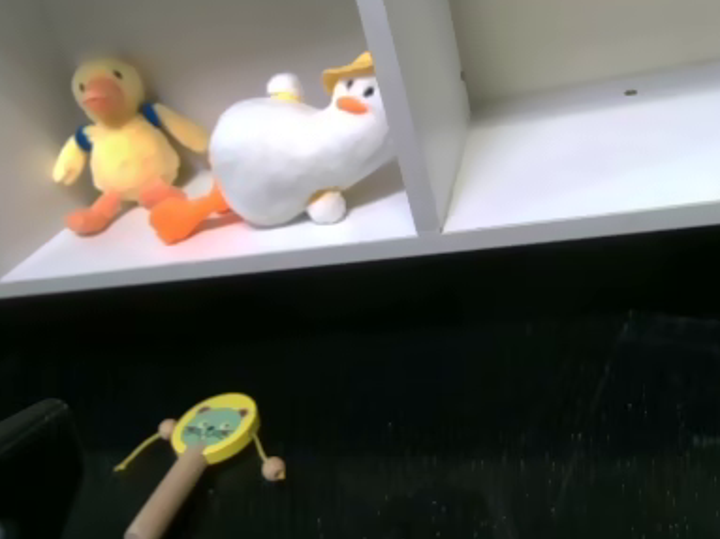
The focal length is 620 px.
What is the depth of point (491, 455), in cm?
29.8
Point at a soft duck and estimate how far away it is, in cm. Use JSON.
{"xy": [294, 151], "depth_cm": 34.2}
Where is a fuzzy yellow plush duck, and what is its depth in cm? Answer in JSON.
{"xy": [126, 149], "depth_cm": 45.4}
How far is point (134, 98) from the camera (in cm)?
46.0
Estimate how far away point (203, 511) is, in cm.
31.5
